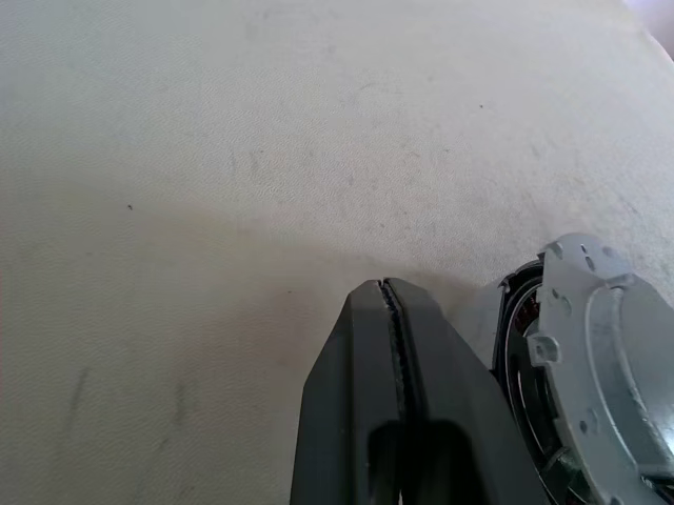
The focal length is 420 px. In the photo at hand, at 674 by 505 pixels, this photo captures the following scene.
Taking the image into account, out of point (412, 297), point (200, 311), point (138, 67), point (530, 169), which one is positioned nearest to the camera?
point (412, 297)

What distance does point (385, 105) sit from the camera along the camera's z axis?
184 millimetres

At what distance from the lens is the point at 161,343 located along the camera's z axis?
0.316ft

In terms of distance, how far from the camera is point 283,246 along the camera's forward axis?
124mm

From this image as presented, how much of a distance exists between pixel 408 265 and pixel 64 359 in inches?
3.86

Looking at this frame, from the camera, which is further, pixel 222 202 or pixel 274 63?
pixel 274 63

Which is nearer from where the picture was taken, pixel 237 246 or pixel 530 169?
pixel 237 246

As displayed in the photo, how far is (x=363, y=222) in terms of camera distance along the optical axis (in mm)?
140

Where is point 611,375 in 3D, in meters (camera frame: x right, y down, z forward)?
(0.059, 0.026, 0.089)

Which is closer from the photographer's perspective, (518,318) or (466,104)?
(518,318)

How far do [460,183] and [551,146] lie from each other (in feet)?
0.253

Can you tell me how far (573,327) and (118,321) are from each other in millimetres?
108

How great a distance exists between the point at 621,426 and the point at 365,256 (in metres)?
0.078

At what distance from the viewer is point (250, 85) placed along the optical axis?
0.158 metres

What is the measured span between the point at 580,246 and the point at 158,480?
0.123 m

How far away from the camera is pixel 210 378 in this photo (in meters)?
0.096

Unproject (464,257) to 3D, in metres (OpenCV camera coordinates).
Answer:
(0.045, 0.001, 0.150)

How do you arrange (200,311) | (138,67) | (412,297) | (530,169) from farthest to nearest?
(530,169) > (138,67) > (200,311) > (412,297)

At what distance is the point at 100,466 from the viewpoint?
82 mm

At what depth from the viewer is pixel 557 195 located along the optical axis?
0.193 metres

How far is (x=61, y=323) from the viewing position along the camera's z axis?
9.3 cm

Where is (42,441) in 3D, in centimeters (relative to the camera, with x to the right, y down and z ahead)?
(-5.9, 3.7, 8.1)
